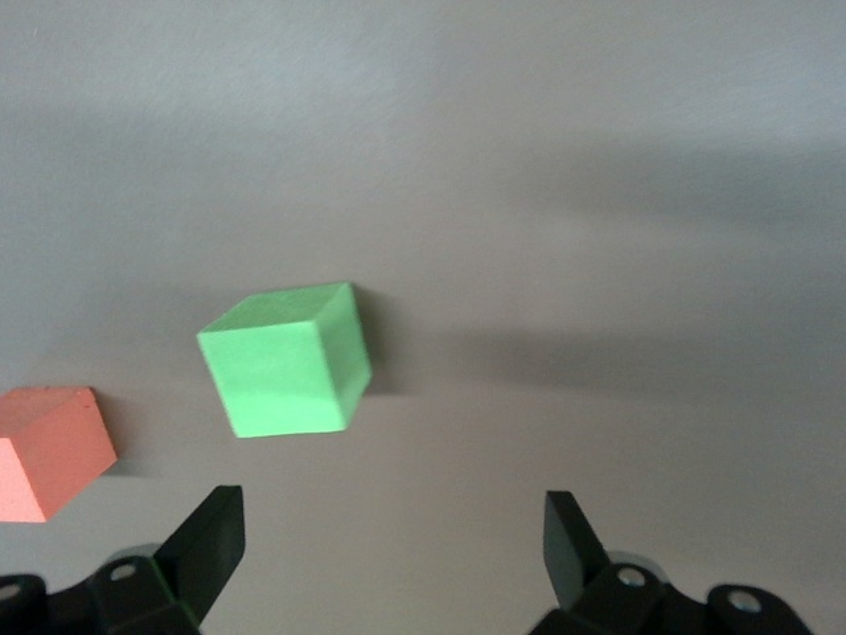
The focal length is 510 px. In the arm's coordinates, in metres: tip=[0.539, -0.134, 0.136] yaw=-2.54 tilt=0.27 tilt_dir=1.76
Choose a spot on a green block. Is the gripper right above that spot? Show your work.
Green block: pixel (286, 353)
Where the gripper would land: (436, 349)
Offset right in the image ~ -0.065 m
Offset up in the image ~ 0.019 m
Image right, in the arm's axes = (cos(yaw), sin(yaw)) = (cos(-2.54), sin(-2.54)) = (-0.824, -0.566)
Image up, in the arm's axes = (-sin(yaw), cos(yaw)) = (0.566, -0.824)
Move = offset right * image right + offset up * image up = -0.065 * (-0.824, -0.566) + 0.019 * (0.566, -0.824) = (0.064, 0.021) m
New position = tip + move = (0.539, -0.134) + (0.064, 0.021) = (0.603, -0.113) m
Length of the move = sqrt(0.064**2 + 0.021**2) = 0.067 m
Lined up (within 0.02 m)? 0.067 >= 0.02, so no
